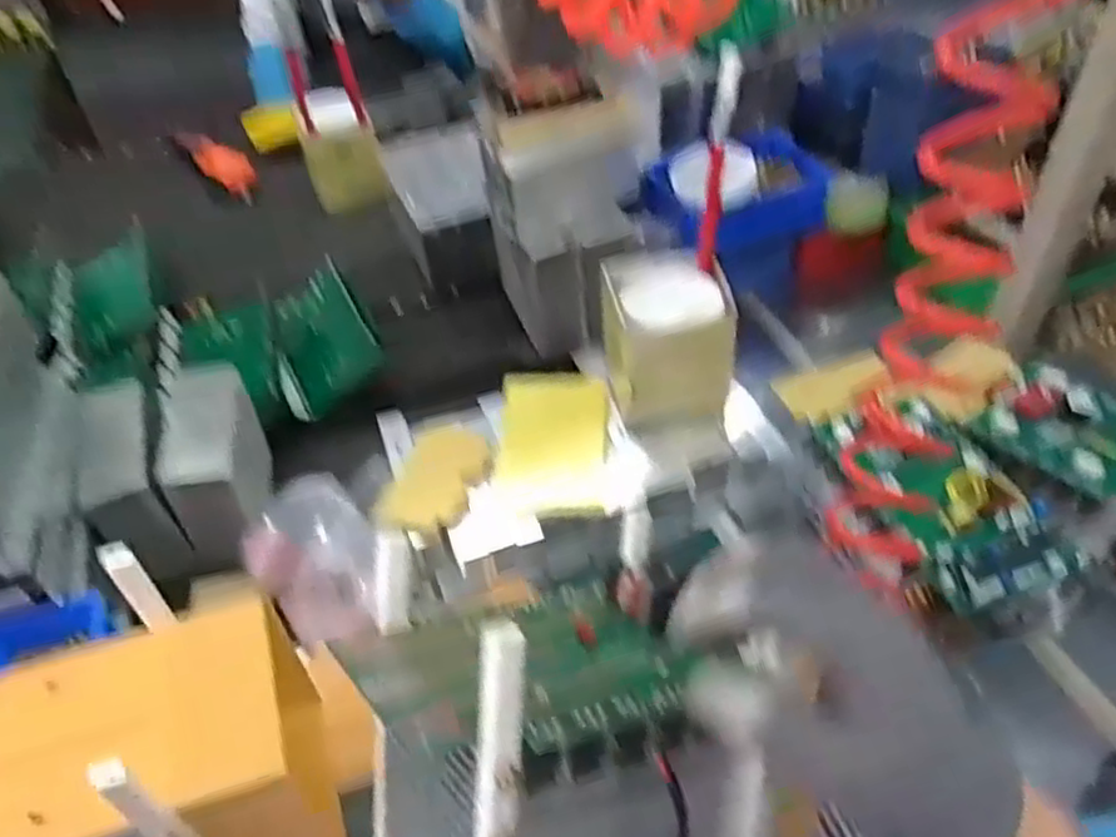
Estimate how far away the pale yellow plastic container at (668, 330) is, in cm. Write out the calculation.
Opposite edges: (664, 251), (664, 428)
Physical size ≈ 16.6 cm
Apparent size = 428 - 251 = 177 px
Focal length ≈ 830 px
Distance from the camera = focal length × physical size / apparent size = 830 × 16.6 / 177 = 77.8 cm
